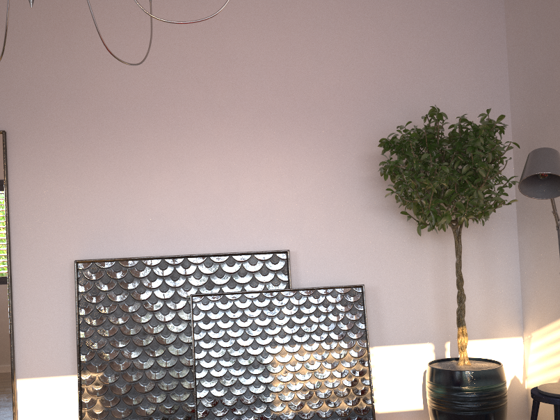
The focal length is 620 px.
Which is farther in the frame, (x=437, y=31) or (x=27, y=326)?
(x=437, y=31)

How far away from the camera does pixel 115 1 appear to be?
375 cm

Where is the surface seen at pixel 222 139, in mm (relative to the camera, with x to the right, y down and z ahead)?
(-351, -428, 3767)

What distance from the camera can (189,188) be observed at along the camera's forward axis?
372cm

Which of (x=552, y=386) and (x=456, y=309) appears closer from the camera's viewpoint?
(x=552, y=386)

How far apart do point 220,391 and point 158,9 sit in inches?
90.3

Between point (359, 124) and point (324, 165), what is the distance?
0.34 meters

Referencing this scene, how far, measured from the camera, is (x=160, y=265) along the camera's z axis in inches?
141

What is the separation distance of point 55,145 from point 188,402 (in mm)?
1691

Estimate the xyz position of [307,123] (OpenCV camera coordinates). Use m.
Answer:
(0.17, -0.53, 3.84)

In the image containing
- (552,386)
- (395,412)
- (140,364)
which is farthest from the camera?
(395,412)

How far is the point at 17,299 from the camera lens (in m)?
3.55

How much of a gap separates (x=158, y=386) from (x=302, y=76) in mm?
2052

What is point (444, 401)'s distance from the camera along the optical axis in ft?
10.9

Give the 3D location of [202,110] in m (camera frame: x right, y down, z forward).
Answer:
(-0.47, -0.60, 3.77)

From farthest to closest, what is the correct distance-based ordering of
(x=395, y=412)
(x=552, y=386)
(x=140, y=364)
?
1. (x=395, y=412)
2. (x=140, y=364)
3. (x=552, y=386)

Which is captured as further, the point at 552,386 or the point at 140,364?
the point at 140,364

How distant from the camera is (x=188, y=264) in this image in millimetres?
3602

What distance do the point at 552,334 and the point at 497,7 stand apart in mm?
2091

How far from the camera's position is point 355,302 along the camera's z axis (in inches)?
142

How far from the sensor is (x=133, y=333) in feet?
11.5

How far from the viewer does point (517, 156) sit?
12.9 ft

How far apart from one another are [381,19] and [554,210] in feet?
5.71
